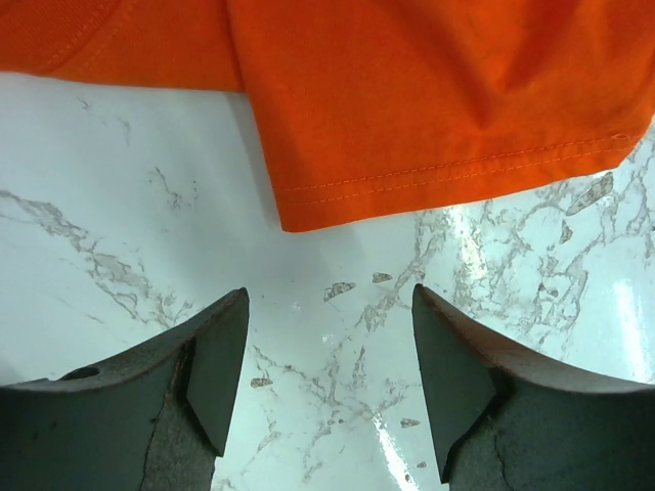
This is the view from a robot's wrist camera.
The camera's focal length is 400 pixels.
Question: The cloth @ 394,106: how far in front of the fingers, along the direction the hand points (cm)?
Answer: 6.1

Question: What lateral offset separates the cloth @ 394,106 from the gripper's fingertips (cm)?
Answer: right by 2.6

